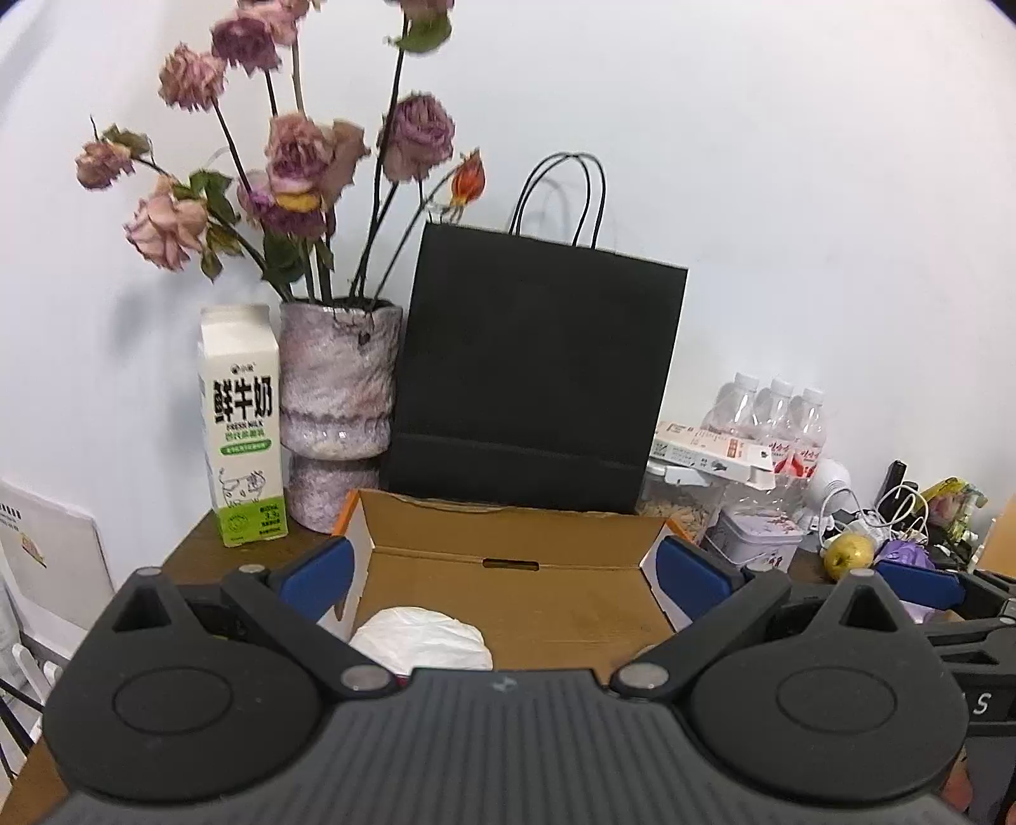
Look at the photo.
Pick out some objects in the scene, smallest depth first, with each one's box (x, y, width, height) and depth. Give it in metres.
dried pink rose: [124, 176, 84, 95], 0.255 m
dried pink rose: [265, 113, 68, 81], 0.263 m
dried pink rose: [318, 120, 52, 88], 0.283 m
dried pink rose: [237, 170, 88, 69], 0.283 m
dried pink rose: [384, 93, 71, 89], 0.292 m
white plastic bag: [349, 607, 144, 69], 0.324 m
white milk carton: [199, 305, 89, 241], 0.363 m
black paper bag: [383, 223, 304, 289], 0.432 m
brown cardboard box: [331, 491, 348, 191], 0.439 m
yellow fruit: [824, 533, 51, 48], 0.466 m
white storage container: [705, 507, 99, 65], 0.479 m
clear food container: [636, 460, 91, 84], 0.494 m
clear plastic bottle: [702, 373, 57, 66], 0.552 m
clear plastic bottle: [782, 388, 44, 90], 0.554 m
clear plastic bottle: [751, 378, 45, 95], 0.559 m

